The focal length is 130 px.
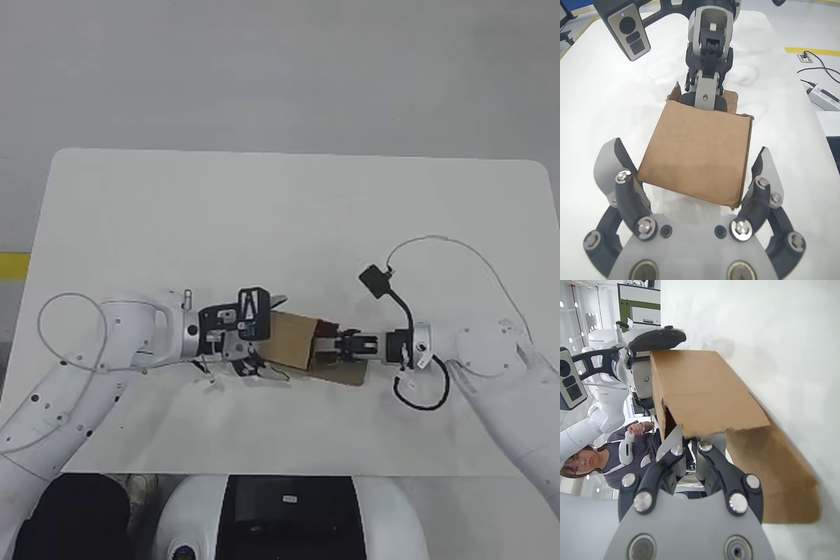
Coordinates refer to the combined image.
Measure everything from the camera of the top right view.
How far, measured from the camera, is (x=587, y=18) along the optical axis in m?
2.020

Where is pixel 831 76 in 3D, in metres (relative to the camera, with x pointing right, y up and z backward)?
(1.166, 0.562, -1.072)

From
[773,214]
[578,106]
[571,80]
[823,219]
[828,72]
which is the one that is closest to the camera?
[773,214]

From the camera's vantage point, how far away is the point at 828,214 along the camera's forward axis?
15.1cm

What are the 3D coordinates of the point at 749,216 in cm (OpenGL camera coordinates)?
(2.7, -4.1, -6.7)

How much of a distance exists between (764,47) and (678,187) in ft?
1.240

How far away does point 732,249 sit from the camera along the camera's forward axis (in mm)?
50

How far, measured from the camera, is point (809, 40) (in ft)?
4.344

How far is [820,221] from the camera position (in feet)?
0.484

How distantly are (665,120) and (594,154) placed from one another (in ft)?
0.502

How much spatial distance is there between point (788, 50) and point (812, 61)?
0.838ft

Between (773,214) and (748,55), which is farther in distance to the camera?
(748,55)

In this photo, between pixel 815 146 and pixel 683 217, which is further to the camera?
pixel 815 146

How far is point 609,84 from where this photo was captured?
0.256 metres

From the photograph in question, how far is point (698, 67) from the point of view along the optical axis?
0.131 m

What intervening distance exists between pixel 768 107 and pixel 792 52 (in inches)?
59.56

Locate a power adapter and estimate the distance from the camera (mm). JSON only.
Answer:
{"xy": [826, 100], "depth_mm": 883}

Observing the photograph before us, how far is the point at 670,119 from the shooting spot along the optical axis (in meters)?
0.121
